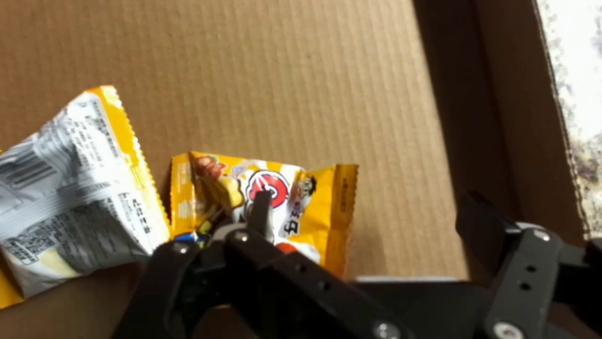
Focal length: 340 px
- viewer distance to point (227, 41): 20.6 cm
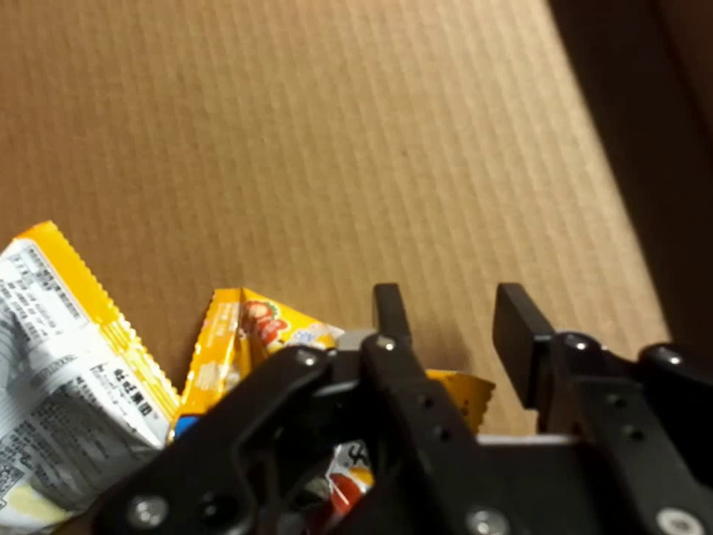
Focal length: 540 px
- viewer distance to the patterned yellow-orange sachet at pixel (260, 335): 18.4 cm
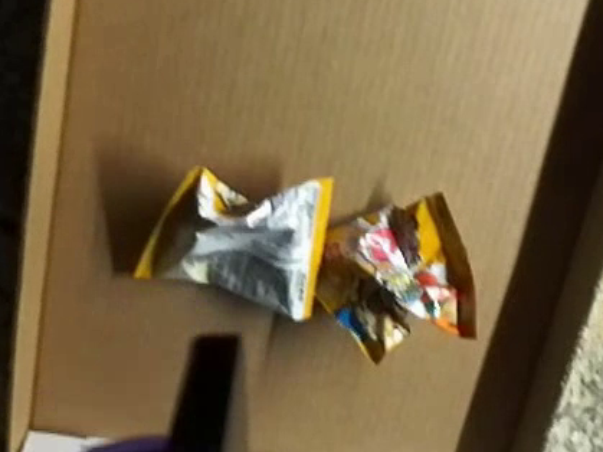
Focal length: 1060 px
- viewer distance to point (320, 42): 59.2 cm
